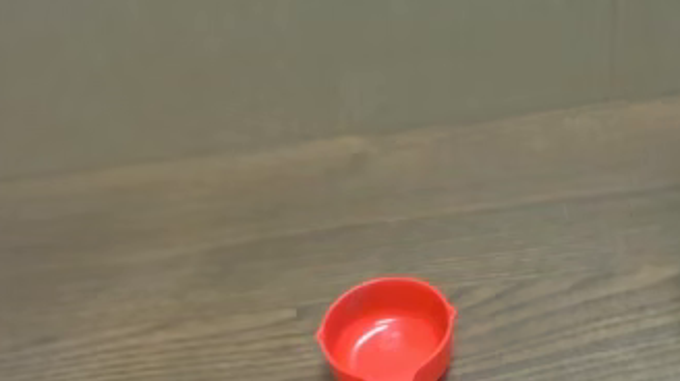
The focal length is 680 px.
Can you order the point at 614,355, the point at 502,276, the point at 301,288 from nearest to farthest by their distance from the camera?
the point at 614,355, the point at 502,276, the point at 301,288

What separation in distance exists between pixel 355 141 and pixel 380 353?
29.7cm

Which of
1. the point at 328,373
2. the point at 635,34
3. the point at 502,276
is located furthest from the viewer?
the point at 635,34

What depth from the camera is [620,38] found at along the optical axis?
55.1cm

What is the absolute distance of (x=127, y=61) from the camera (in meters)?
0.60

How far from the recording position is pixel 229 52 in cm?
58.8

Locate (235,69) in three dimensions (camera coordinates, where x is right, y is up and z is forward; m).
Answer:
(-0.085, 0.100, 0.594)

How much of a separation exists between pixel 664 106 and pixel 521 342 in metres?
0.32

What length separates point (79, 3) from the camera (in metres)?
0.58

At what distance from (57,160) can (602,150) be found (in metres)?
0.47

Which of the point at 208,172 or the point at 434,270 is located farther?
the point at 208,172

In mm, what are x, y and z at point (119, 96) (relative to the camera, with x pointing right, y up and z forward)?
(-184, 78, 614)

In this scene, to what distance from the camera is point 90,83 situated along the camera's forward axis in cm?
61.0

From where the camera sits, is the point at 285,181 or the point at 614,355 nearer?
the point at 614,355

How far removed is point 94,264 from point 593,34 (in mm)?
425

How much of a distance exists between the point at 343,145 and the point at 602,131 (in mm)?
216

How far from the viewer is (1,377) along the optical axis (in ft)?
1.28

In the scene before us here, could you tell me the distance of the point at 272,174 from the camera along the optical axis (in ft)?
1.85

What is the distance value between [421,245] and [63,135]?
36.6cm

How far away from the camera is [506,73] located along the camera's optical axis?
57.4 centimetres

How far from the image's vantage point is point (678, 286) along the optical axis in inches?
13.46

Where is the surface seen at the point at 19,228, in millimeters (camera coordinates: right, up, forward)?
(-248, -32, 563)

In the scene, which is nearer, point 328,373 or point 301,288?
point 328,373
